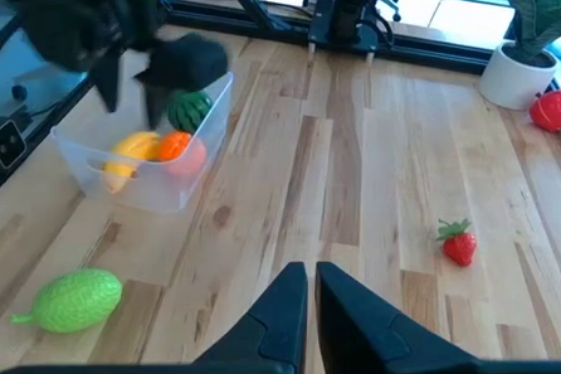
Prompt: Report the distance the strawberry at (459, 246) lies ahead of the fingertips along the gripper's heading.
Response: Approximately 293 mm.

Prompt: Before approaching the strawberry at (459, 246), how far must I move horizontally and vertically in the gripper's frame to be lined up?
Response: 187 mm right / 131 mm down.

